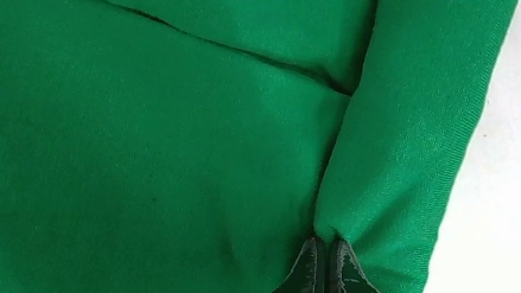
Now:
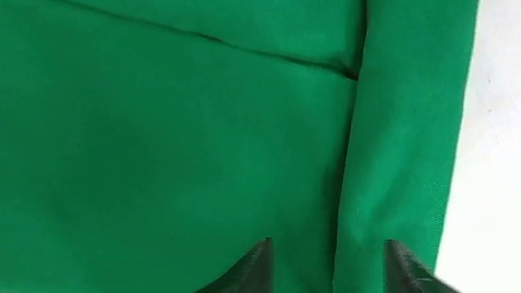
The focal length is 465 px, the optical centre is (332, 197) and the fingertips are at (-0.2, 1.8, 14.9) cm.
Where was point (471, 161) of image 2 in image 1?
[462, 193]
